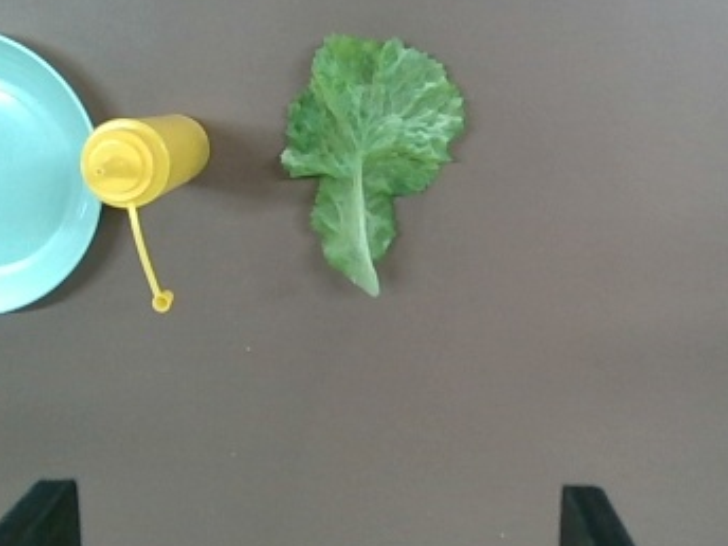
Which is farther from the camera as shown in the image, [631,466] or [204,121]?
[631,466]

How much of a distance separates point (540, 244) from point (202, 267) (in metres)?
0.24

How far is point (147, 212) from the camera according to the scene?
0.58 m

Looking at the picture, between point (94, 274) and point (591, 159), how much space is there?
1.194 feet

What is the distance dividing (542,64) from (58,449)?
1.487 ft

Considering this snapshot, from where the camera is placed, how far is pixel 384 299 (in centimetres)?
59.5

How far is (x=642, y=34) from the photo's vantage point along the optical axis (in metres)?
0.55

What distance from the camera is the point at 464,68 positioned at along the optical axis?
1.823 ft

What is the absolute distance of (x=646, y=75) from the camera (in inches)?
21.73

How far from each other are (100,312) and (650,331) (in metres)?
0.40

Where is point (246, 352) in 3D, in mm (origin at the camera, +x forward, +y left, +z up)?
(607, 85, -57)

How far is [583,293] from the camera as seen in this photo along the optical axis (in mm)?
589

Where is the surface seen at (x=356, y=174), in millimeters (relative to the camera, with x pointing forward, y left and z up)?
(548, 5, 67)

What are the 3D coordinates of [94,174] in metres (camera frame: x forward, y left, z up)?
(0.424, 0.139, 0.051)

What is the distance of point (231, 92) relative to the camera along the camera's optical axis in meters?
0.56

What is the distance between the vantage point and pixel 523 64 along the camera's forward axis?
553 mm

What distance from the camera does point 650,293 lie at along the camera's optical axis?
0.59m

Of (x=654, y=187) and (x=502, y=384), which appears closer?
(x=654, y=187)

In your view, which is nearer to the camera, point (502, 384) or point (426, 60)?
point (426, 60)

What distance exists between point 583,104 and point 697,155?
0.292 ft
